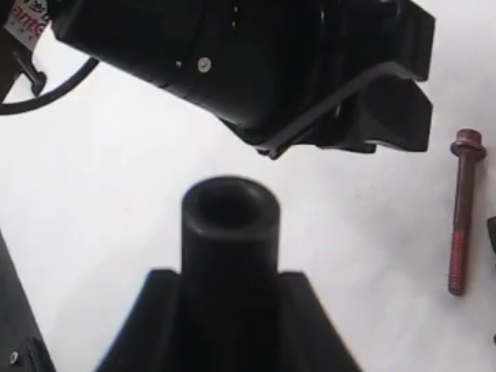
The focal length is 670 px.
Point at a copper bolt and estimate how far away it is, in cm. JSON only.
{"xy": [469, 148], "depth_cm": 36.5}
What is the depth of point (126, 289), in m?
0.492
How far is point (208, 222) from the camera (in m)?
0.104
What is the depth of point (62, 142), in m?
0.618
